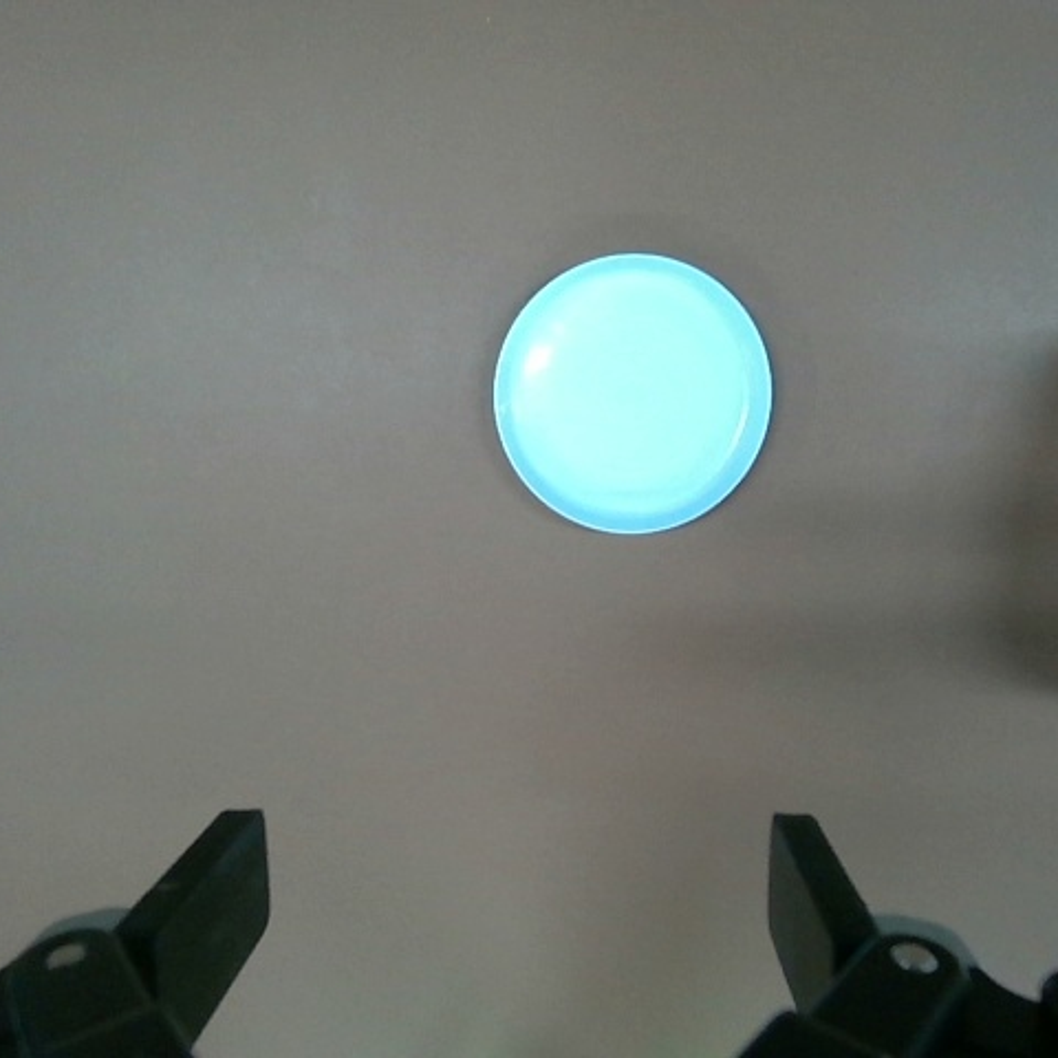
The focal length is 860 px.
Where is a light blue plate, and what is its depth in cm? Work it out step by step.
Pixel: (635, 369)
Endpoints: (632, 254), (632, 532)
Span in pixels = 532 - 254 = 278 px
Physical span ≈ 18.5 cm
Distance from the camera = focal length × physical span / span in pixels = 860 × 18.5 / 278 = 57.2 cm
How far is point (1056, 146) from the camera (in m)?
0.55
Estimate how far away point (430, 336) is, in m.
0.59
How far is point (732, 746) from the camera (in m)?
0.63
